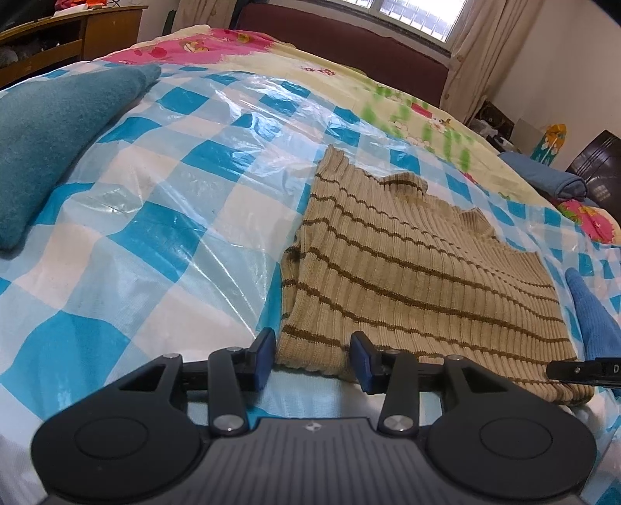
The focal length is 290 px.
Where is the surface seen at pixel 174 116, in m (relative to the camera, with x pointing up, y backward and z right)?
(0.177, -0.274, -0.162)

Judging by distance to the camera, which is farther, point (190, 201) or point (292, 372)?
point (190, 201)

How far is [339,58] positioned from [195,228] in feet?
6.75

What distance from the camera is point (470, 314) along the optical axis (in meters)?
0.21

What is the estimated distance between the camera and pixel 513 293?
0.777ft

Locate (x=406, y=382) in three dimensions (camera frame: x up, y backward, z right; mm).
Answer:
(-34, -79, 28)

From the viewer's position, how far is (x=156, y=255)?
0.16 meters

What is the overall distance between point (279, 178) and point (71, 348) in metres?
0.22

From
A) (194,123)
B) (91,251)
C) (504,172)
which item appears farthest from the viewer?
(504,172)

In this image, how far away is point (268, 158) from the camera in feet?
0.91

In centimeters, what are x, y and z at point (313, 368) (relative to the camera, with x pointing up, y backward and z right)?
(-5.3, -14.9, 0.0)

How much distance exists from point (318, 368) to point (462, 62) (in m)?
2.24

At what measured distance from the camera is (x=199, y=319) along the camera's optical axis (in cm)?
14.3

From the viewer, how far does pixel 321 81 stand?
554 mm

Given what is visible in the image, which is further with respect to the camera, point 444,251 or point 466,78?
point 466,78

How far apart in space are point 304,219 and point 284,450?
0.17 m

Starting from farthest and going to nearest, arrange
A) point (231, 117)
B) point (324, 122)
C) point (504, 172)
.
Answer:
point (504, 172) → point (324, 122) → point (231, 117)

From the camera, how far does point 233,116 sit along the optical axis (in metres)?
0.32

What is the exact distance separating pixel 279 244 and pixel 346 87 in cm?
61.2

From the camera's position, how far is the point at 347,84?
62.6 cm

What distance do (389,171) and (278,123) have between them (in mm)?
171

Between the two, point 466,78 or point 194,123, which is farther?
point 466,78

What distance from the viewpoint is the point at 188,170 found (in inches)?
8.35
